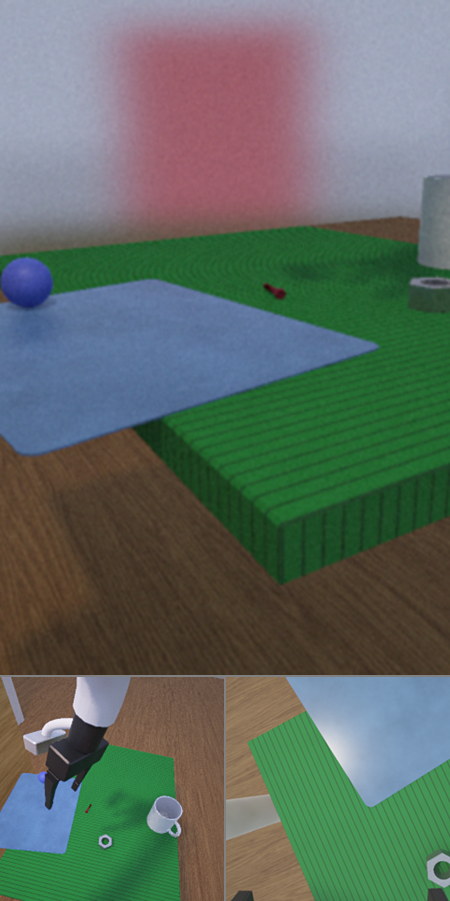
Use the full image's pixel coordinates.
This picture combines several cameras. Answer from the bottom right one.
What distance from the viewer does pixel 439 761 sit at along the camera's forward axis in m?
0.307

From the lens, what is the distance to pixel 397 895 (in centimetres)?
33.3

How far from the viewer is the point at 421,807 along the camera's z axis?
1.041 ft

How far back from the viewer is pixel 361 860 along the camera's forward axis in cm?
34.5

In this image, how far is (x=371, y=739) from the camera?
0.331 metres

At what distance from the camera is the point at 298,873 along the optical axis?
106.7 centimetres

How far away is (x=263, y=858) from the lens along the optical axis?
1.110m
